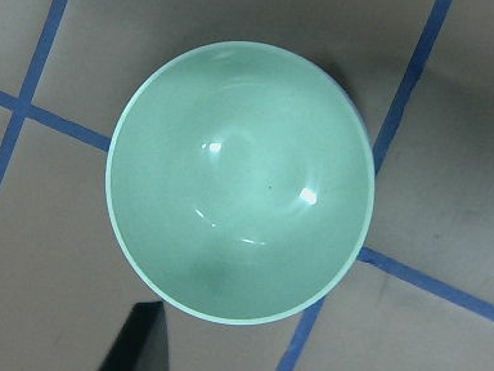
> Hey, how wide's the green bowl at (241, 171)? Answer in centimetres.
14.8 centimetres
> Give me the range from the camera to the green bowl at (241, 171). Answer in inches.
15.4 inches
